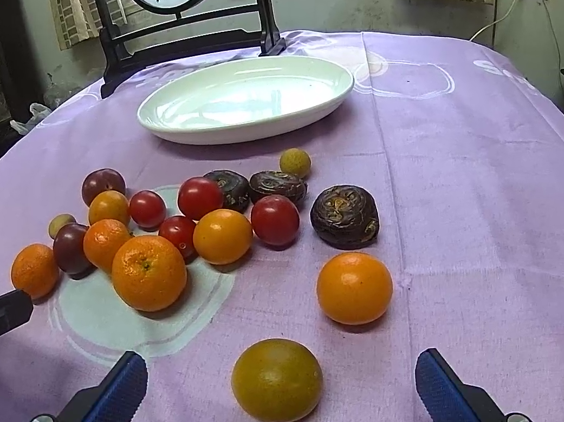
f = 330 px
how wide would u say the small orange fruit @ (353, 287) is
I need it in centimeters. about 3.9 cm
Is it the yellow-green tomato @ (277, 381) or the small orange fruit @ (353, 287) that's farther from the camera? the small orange fruit
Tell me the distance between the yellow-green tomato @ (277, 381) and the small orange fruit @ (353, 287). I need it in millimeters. about 58 mm
